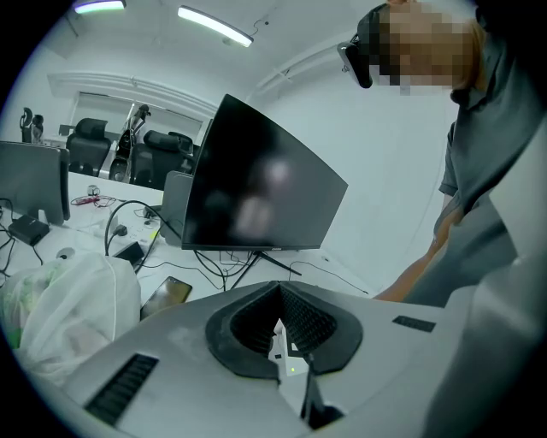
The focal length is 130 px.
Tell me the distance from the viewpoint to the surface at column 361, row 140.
The depth is 882 mm.
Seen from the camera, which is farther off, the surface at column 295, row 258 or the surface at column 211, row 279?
The surface at column 295, row 258 is further.
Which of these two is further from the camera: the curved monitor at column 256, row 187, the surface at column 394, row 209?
The surface at column 394, row 209 is the more distant one.
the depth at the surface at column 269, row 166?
320 mm from the camera.
